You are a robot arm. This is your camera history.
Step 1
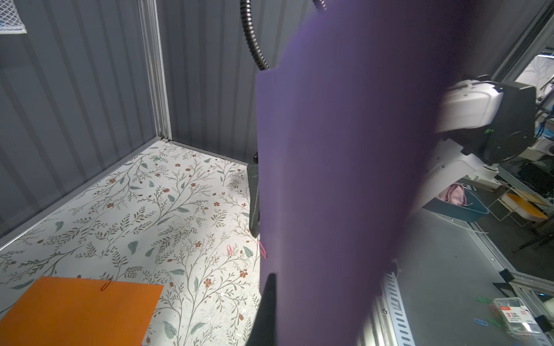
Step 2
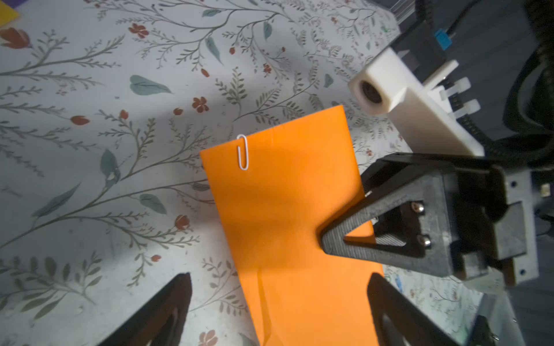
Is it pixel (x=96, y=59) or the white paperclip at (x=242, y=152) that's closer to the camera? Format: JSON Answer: {"answer": "white paperclip at (x=242, y=152)"}
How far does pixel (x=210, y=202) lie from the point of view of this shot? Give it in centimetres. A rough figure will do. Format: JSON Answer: {"answer_cm": 18}
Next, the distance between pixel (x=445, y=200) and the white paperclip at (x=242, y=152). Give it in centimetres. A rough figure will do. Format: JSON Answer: {"answer_cm": 13}
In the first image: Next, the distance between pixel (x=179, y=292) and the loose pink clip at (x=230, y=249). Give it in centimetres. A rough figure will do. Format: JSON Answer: {"answer_cm": 13}
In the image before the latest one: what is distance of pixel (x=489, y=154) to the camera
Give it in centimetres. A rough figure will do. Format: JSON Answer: {"answer_cm": 32}
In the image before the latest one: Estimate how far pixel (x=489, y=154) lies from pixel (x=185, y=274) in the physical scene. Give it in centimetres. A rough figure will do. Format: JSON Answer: {"answer_cm": 60}
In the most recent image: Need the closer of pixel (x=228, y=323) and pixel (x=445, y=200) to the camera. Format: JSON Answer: {"answer": "pixel (x=445, y=200)"}
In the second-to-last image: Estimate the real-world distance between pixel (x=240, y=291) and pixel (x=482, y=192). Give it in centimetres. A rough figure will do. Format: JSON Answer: {"answer_cm": 130}
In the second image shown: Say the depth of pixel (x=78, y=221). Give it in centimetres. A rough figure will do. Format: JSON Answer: {"answer_cm": 14}
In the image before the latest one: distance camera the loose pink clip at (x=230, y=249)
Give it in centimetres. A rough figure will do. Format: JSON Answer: {"answer_cm": 47}
